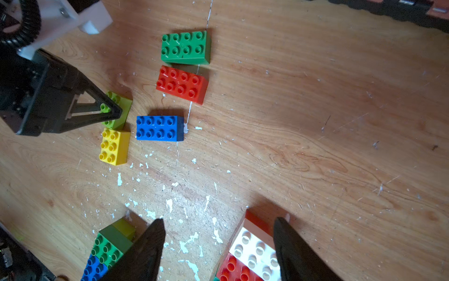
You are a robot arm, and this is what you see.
In reality, the blue brick at pixel [156, 128] is 31 mm wide.
The blue brick at pixel [156, 128] appears at a camera distance of 218 mm.
For the green brick at pixel [186, 47] versus the yellow brick at pixel [116, 138], the deeper object is the yellow brick.
Judging from the image, the blue brick at pixel [156, 128] is about 68 mm long.
